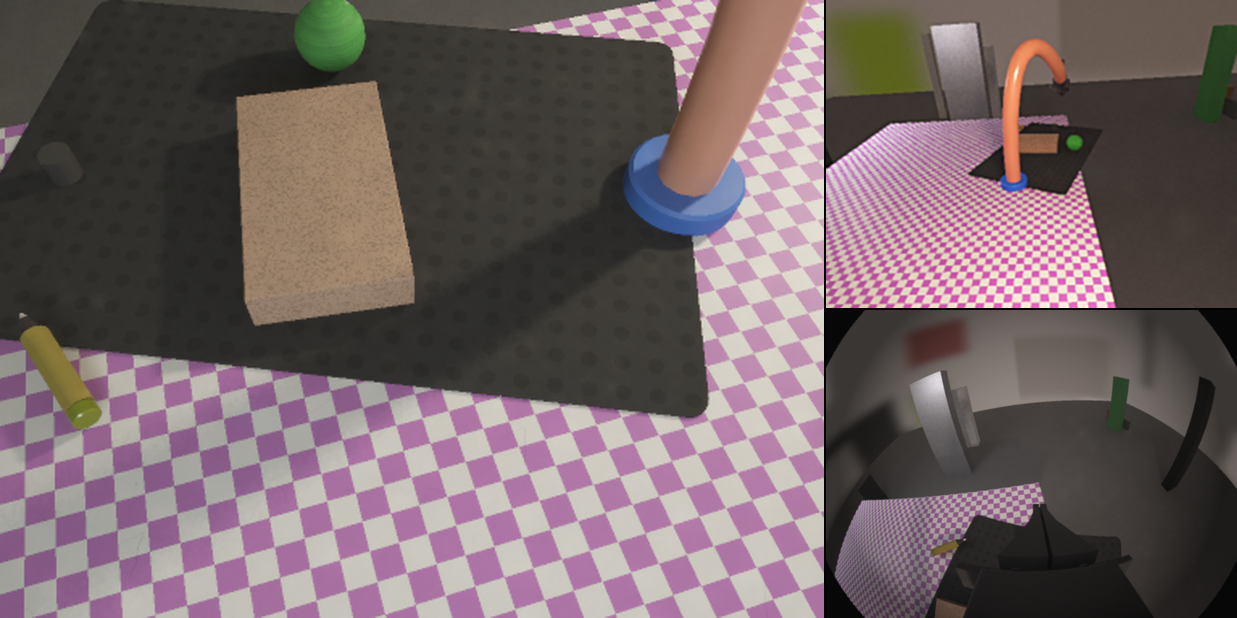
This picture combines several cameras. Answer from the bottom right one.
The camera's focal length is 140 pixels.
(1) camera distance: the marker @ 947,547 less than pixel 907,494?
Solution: yes
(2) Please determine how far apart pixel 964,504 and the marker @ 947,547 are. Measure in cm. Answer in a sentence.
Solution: The distance separating pixel 964,504 and the marker @ 947,547 is roughly 15 cm.
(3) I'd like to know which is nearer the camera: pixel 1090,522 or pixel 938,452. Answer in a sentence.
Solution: Of pixel 1090,522 and pixel 938,452, the shallower in depth is pixel 1090,522.
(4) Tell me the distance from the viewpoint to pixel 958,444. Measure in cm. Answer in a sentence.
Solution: The z-distance from the camera to pixel 958,444 is 136 cm.
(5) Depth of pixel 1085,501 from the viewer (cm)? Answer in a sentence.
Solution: The camera's distance to pixel 1085,501 comes out to 120 cm.
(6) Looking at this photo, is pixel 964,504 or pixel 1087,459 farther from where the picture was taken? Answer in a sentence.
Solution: Of pixel 964,504 and pixel 1087,459, the one farther from the camera is pixel 1087,459.
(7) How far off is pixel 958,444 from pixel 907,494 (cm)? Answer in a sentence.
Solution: Measured point to point, pixel 907,494 and pixel 958,444 are 111 cm apart.
